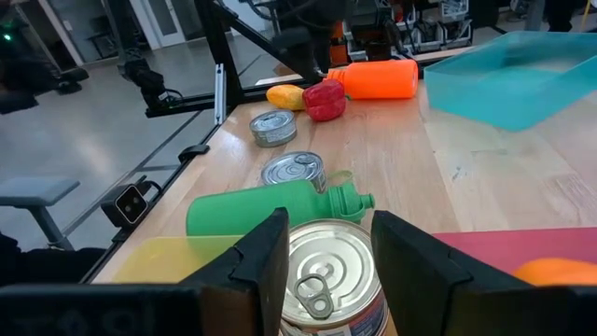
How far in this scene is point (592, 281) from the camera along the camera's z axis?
0.560 feet

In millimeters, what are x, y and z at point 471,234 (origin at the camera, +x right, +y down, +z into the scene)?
(127, 49, 219)

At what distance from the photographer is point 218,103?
2.298ft

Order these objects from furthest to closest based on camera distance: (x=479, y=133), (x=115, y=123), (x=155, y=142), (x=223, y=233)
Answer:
(x=115, y=123) → (x=155, y=142) → (x=479, y=133) → (x=223, y=233)

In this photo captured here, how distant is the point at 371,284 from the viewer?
185 mm

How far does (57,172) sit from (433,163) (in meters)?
3.436

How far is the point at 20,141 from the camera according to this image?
12.037 ft

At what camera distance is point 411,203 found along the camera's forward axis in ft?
1.151

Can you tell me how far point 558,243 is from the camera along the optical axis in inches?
8.11

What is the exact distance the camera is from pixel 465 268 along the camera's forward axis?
6.3cm

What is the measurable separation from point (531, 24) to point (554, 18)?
0.591ft

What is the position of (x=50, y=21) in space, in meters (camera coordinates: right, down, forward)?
(-3.909, -2.301, 4.663)

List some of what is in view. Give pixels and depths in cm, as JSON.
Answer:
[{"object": "closed tin can", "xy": [328, 281], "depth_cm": 19.4}]

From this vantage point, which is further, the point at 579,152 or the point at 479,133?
the point at 479,133

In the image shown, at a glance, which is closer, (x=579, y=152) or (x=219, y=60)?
(x=579, y=152)

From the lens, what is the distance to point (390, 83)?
0.575 meters

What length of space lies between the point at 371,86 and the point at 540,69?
31.7 centimetres

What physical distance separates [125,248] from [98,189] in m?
2.392
